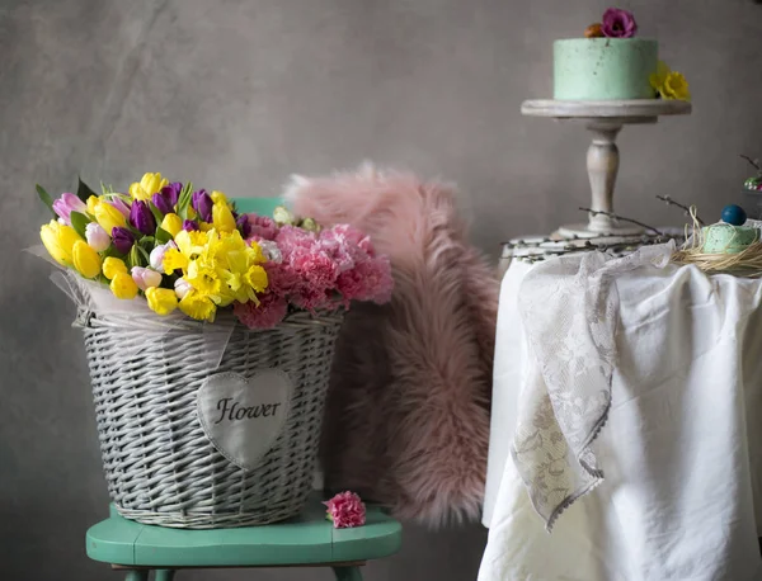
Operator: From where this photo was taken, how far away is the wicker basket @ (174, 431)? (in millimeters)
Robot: Around 1962 mm.
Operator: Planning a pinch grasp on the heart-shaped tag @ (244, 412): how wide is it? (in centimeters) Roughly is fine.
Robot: Around 11 cm.
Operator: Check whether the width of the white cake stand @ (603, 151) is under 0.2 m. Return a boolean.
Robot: False
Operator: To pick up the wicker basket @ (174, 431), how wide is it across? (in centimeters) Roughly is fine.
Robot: Around 29 cm.
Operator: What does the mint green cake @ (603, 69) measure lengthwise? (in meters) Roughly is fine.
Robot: Around 0.14 m.
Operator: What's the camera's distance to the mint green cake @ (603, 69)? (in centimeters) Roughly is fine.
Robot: Around 214 cm.
